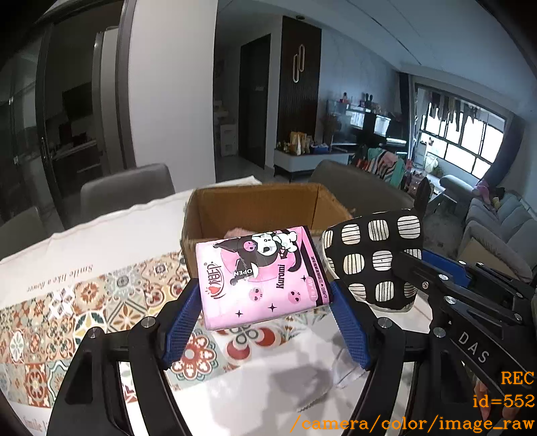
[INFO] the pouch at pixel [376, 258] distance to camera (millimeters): 142
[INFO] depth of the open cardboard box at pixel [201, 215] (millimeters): 362
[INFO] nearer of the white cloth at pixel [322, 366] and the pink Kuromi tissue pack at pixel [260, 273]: pink Kuromi tissue pack
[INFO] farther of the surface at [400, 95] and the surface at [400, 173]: surface at [400, 95]
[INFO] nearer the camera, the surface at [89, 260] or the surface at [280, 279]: surface at [280, 279]
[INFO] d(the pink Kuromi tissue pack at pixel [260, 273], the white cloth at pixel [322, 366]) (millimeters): 230
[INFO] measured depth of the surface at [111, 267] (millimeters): 363
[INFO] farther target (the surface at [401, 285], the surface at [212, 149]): surface at [212, 149]
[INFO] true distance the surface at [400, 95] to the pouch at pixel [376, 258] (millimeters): 5163
